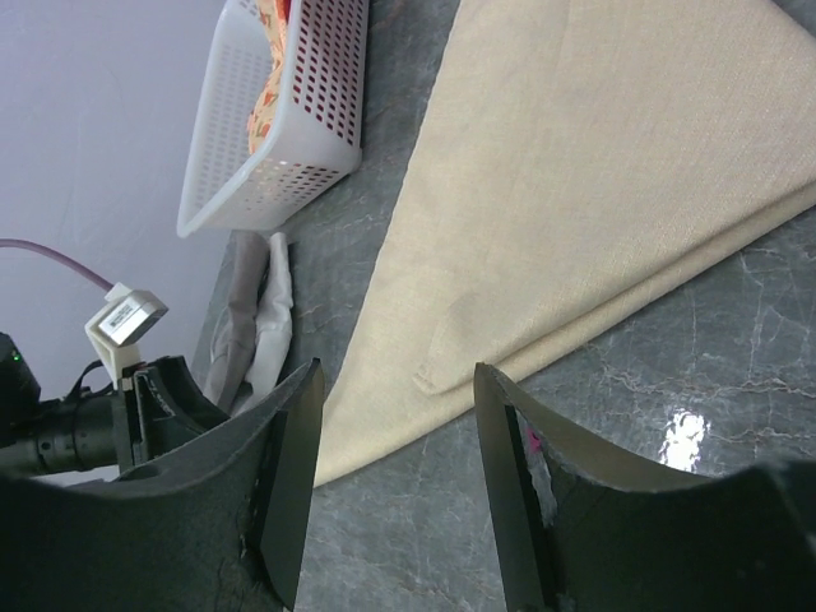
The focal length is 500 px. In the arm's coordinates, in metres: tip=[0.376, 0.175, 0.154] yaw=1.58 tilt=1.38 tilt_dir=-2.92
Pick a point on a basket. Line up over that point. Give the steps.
Basket: pixel (274, 140)
Spot straight below the gripper: (620, 429)
Error right in the image ≈ -0.188 m
Error up in the image ≈ 0.241 m
Image right, in the arm's axes = (cos(yaw), sin(yaw)) = (cos(1.58), sin(1.58)) = (-0.009, 1.000)
Image up, in the arm's axes = (-sin(yaw), cos(yaw)) = (-1.000, -0.009)
Move = error right * image right + error up * image up = -0.188 * (-0.009, 1.000) + 0.241 * (-1.000, -0.009) = (-0.239, -0.190) m
Goal = tip + move = (0.376, 0.175) + (-0.239, -0.190) = (0.137, -0.015) m
Length of the move = sqrt((-0.239)^2 + (-0.190)^2) = 0.305 m
Lined up already (within 0.02 m)? 0.305 >= 0.02, so no
